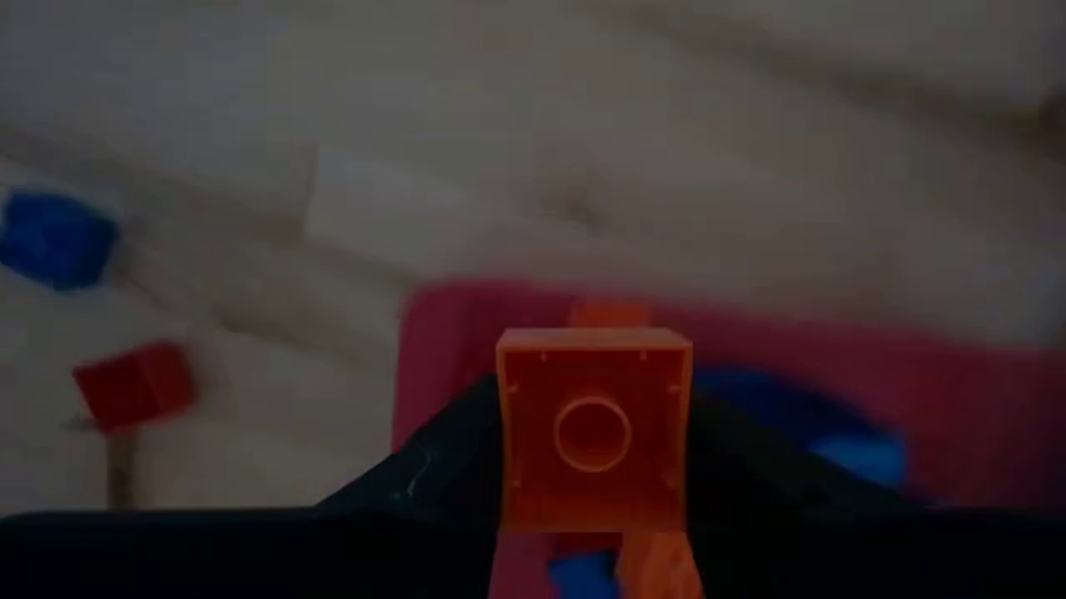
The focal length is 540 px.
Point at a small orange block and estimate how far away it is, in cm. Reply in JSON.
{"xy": [593, 381], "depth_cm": 8.6}
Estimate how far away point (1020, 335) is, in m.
0.238
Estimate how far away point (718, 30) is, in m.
0.223
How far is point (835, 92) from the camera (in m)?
0.225
